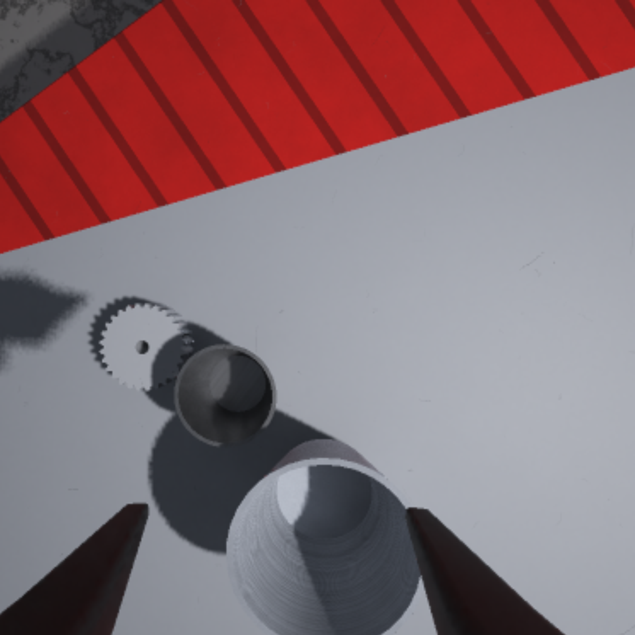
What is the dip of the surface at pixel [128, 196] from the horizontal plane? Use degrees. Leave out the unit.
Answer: 0
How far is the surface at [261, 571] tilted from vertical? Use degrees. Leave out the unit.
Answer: 9
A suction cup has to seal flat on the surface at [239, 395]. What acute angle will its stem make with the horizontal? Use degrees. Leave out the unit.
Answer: 90
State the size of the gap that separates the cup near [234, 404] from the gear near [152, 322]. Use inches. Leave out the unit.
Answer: 0.4
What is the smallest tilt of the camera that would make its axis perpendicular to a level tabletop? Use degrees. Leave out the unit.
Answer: 1
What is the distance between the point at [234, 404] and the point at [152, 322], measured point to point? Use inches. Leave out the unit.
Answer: 2.7
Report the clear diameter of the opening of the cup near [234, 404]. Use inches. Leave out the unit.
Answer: 2.0
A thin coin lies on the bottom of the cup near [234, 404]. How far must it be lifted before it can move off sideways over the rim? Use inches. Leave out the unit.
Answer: 1.8
